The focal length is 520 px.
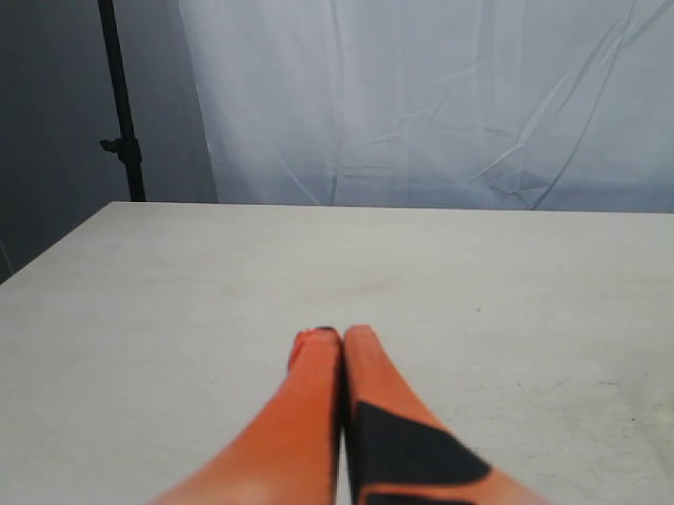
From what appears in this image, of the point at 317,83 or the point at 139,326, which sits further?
the point at 317,83

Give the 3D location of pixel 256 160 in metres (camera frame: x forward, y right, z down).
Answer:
(0.773, -0.118, -0.102)

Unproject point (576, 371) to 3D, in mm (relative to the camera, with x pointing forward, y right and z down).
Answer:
(404, 186, 111)

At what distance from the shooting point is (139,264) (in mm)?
568

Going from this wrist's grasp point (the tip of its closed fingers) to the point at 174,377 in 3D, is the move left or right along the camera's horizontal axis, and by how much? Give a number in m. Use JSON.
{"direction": "left", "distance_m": 0.127}

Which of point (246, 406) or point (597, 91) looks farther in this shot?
point (597, 91)

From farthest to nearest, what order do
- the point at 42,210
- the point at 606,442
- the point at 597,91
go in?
1. the point at 42,210
2. the point at 597,91
3. the point at 606,442

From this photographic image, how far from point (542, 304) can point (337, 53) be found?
41.0 centimetres

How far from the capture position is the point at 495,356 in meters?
0.421

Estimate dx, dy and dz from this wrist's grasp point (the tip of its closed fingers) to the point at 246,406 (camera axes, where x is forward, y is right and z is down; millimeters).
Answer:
(258, -66, 97)

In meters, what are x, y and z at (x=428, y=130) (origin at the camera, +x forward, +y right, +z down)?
(0.718, 0.128, -0.135)

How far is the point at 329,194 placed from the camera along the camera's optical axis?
0.782 metres

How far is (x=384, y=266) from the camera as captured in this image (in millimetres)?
551

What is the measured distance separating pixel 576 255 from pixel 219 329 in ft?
1.263

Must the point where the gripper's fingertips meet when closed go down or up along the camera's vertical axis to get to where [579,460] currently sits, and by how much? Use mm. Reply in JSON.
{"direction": "down", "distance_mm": 115}

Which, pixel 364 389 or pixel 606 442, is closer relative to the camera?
pixel 364 389

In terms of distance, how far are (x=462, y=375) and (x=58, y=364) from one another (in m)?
0.323

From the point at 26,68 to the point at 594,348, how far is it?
95.0 centimetres

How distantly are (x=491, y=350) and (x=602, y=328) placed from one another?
0.107 meters

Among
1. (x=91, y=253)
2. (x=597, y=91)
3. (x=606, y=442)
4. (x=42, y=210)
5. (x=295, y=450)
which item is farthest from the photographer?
(x=42, y=210)

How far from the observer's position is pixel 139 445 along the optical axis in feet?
1.150

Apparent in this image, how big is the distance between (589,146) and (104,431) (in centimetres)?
65.4

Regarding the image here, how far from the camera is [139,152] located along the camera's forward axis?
2.507ft

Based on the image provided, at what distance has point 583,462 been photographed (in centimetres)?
33.0

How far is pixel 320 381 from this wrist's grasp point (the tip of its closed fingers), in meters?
0.030

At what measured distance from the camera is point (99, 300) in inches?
19.91

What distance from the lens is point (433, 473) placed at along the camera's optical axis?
2.53 inches
